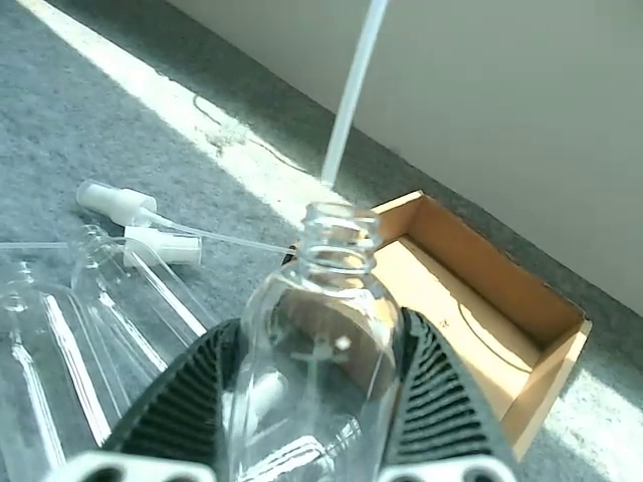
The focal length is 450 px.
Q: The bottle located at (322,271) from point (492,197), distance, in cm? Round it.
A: around 38 cm
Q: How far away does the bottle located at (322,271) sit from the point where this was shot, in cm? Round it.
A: around 11 cm
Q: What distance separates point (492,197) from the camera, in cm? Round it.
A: around 45 cm
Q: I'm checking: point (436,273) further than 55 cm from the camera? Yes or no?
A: no
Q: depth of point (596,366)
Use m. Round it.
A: around 0.34 m
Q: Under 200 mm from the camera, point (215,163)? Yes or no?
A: no
